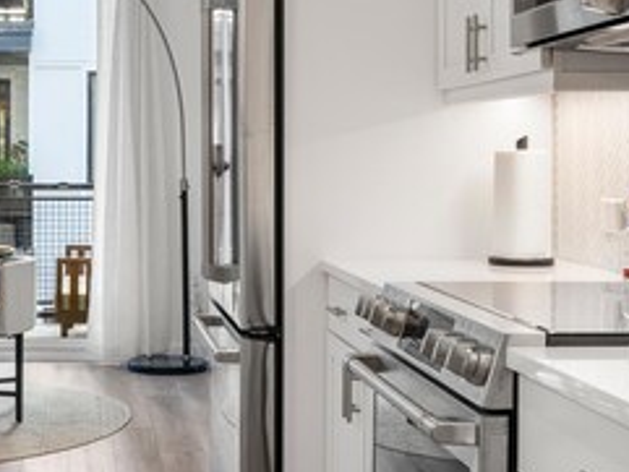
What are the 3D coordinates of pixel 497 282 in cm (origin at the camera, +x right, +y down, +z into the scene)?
(40, 10, 281)

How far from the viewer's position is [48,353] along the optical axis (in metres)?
6.90

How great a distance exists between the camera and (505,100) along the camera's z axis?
3.26 m

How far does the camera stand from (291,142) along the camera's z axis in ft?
10.7

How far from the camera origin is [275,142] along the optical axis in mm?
3323

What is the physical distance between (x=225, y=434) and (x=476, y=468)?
1779 millimetres

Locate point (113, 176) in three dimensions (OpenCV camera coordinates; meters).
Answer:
(-1.12, -0.33, 6.79)

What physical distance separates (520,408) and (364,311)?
0.83 meters

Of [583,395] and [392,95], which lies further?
[392,95]

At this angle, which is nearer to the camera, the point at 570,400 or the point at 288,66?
the point at 570,400

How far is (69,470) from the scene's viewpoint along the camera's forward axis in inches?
179

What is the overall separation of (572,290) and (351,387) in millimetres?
561

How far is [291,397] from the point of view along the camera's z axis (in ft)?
10.9

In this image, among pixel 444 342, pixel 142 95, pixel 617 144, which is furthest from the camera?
pixel 142 95

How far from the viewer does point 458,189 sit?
3368 millimetres

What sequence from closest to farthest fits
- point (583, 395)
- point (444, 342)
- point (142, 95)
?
point (583, 395) < point (444, 342) < point (142, 95)

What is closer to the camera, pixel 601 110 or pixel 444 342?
pixel 444 342

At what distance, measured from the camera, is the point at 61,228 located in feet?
23.3

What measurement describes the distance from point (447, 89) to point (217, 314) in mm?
1124

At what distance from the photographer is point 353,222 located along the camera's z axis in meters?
3.32

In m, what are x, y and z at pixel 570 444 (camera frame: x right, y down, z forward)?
(0.35, 0.29, 1.81)

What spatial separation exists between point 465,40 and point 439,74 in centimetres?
24

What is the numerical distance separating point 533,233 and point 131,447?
90.2 inches
